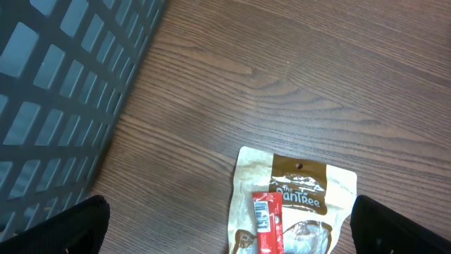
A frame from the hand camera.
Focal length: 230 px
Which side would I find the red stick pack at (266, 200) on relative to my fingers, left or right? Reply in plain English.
The red stick pack lies to the gripper's right.

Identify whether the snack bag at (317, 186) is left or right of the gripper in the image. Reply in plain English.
Relative to the gripper, the snack bag at (317, 186) is on the right.

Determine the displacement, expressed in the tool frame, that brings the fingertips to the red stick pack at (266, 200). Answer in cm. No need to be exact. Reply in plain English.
The TCP reaches the red stick pack at (266, 200) after a tool-frame translation of 5 cm to the right, 12 cm down and 13 cm forward.

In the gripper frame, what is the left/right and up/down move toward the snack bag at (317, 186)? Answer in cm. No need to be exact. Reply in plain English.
In the end effector's frame, pointing the fingers straight at the snack bag at (317, 186) calls for a shift of 11 cm to the right and 11 cm down.

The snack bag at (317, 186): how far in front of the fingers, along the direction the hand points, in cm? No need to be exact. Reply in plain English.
The snack bag at (317, 186) lies ahead of the gripper tips, along the gripper axis, by 15 cm.

